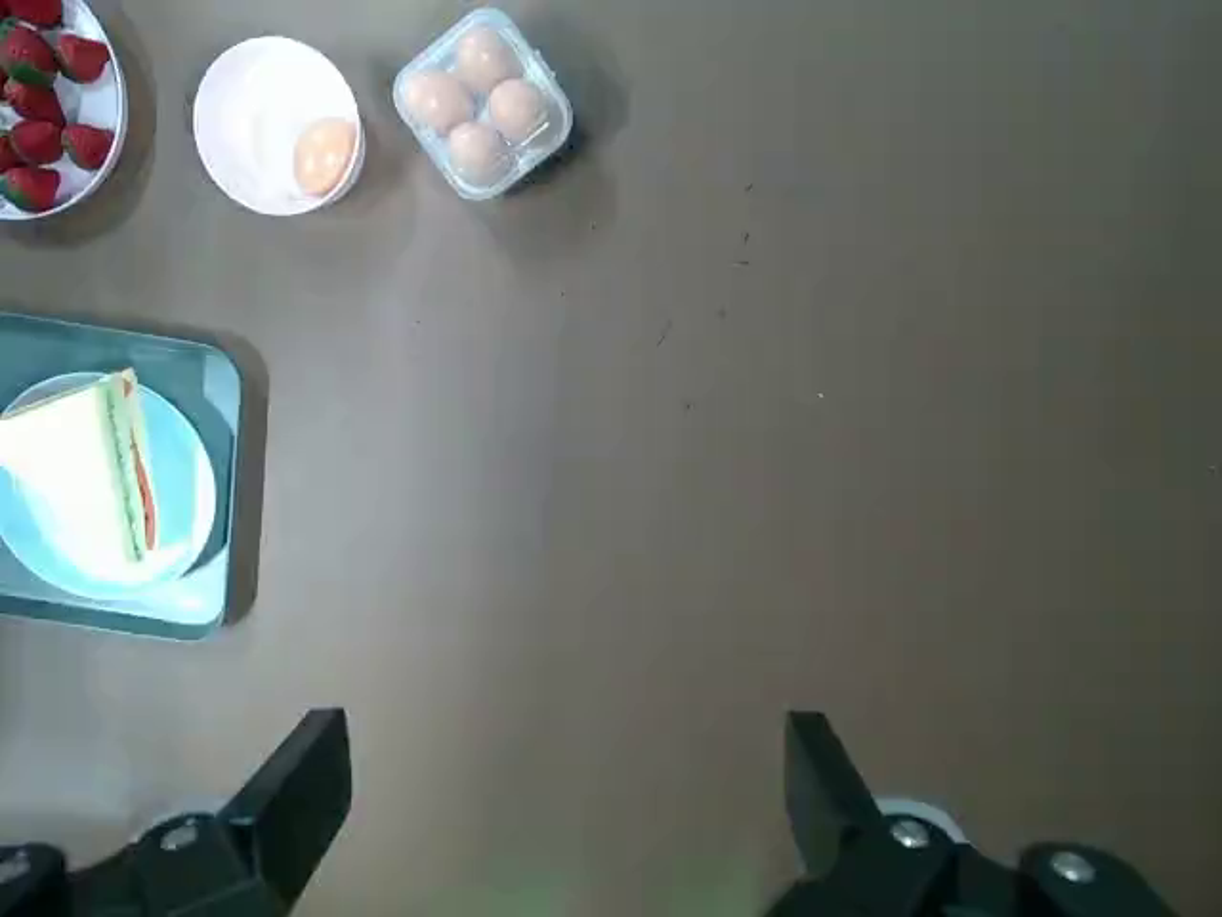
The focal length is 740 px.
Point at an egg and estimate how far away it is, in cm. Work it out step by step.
Pixel: (440, 100)
Edges: (411, 115), (460, 84)
Apparent span = √((460 - 411)² + (115 - 84)²) = 58 px
True span ≈ 4.0 cm
Distance from the camera = focal length × true span / apparent span = 740 × 4.0 / 58 = 51.0 cm
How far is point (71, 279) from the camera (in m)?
0.580
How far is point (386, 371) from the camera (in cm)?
58.8
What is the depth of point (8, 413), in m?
0.542
